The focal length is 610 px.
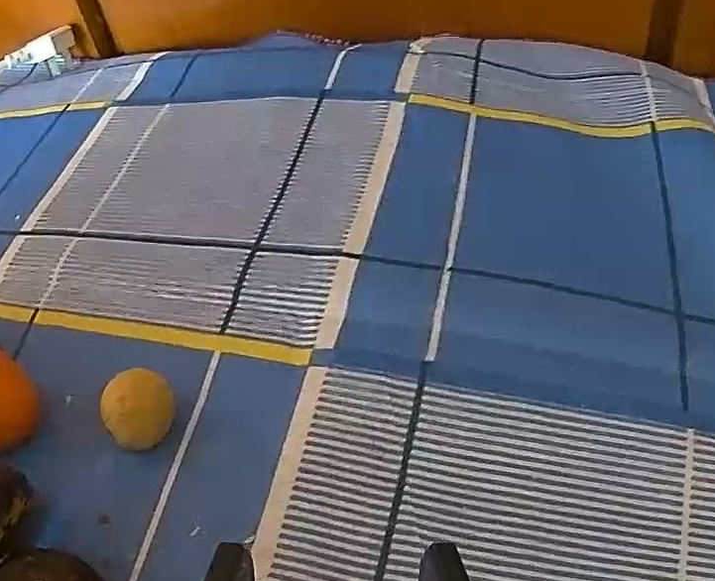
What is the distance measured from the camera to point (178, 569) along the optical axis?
0.17m

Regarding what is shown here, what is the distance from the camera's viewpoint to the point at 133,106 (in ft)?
1.13

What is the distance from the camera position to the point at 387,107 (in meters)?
0.30

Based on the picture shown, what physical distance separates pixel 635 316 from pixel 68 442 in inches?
8.67

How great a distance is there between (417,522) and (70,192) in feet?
0.81

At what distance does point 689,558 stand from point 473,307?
4.65 inches

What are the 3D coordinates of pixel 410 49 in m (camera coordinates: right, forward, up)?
(0.031, 0.339, 0.143)

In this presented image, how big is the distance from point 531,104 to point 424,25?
0.355 ft

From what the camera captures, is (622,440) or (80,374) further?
(80,374)

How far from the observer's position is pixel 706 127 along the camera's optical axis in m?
0.26

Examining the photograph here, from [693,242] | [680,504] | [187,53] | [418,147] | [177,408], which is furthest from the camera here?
[187,53]

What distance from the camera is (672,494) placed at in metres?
0.17

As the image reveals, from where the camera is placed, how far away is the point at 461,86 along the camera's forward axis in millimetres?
313

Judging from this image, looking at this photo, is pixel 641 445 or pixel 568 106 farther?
pixel 568 106

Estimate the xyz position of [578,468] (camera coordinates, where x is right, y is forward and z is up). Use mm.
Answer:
(72, 183, -56)

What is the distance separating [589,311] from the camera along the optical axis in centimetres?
21.9

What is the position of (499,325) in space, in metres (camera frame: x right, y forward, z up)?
(0.052, 0.219, -0.012)

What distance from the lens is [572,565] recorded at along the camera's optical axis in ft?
0.54

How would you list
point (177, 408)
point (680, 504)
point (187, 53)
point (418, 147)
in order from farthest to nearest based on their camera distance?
point (187, 53)
point (418, 147)
point (177, 408)
point (680, 504)

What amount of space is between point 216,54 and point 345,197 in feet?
0.55

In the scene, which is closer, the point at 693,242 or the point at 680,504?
the point at 680,504

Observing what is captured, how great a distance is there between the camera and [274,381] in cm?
21.4

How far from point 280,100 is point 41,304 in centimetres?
16.3
